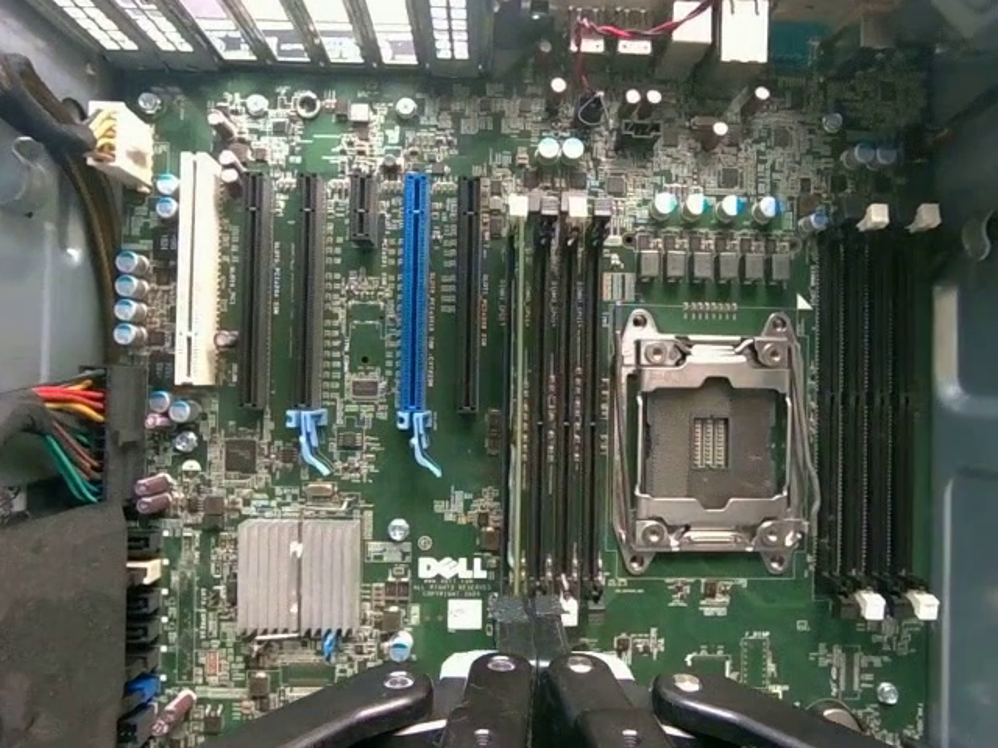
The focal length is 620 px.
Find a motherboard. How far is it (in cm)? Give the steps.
Pixel: (393, 427)
Opposite edges: (150, 401), (924, 396)
Span in pixels = √((924 - 150)² + (401 - 396)²) = 774 px
True span ≈ 30.3 cm
Distance from the camera = focal length × true span / span in pixels = 620 × 30.3 / 774 = 24.3 cm
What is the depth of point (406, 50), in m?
0.229
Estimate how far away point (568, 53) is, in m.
0.241
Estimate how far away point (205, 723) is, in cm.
23.5
